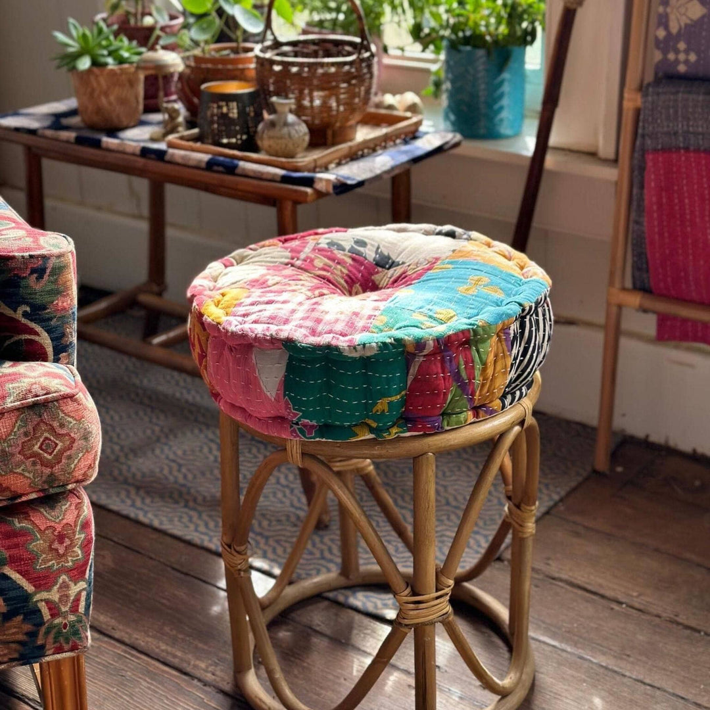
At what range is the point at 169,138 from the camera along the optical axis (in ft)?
5.98

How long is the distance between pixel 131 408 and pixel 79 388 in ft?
3.61

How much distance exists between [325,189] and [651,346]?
77 cm

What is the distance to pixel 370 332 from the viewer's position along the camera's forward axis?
107 centimetres

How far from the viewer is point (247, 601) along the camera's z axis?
4.29 feet

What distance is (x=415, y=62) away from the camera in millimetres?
2291

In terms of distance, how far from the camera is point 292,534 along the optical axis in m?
1.77

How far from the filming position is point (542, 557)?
170 cm

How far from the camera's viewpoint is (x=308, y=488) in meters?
1.74

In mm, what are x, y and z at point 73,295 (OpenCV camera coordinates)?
(-333, -70, 1219)

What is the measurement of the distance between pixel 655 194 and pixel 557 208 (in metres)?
0.31

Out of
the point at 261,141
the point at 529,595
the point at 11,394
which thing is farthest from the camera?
the point at 261,141

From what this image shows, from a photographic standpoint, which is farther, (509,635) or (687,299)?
(687,299)

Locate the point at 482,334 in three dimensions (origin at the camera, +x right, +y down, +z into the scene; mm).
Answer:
(133, -22, 1076)

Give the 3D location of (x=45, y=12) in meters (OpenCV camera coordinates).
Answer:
(-0.80, -0.89, 2.67)

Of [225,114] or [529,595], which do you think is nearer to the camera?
[529,595]

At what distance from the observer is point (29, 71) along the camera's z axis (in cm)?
277

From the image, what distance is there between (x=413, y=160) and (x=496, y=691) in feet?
3.01

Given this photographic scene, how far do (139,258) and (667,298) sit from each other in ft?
4.91

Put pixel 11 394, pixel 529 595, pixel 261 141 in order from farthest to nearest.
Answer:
pixel 261 141
pixel 529 595
pixel 11 394

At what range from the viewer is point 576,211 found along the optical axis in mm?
2010

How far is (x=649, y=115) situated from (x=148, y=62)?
922 mm
